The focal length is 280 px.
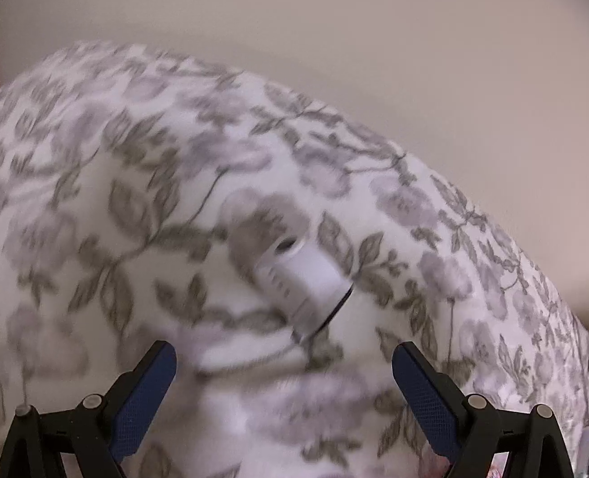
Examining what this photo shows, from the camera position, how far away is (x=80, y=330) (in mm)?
115

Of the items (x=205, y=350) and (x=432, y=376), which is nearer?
(x=432, y=376)

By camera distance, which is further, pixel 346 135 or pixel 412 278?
pixel 346 135

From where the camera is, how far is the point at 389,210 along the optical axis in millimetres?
233

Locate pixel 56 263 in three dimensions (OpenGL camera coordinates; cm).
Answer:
(-15.1, -1.1, -12.8)

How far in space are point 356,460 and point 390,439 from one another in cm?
2.7

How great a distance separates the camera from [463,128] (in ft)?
0.85

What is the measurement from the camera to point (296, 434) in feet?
0.40

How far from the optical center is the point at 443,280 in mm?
212

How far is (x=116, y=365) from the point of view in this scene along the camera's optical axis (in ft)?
0.37

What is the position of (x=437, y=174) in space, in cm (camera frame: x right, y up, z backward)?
(17.0, 8.0, -29.4)

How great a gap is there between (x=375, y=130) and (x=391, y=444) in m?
0.31

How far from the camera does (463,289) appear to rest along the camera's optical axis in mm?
216

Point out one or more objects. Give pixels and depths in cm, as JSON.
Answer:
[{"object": "floral blanket", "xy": [59, 228], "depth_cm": 13.9}]

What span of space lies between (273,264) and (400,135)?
256 mm

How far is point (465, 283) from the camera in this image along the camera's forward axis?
220 millimetres

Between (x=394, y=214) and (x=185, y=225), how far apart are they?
0.558ft
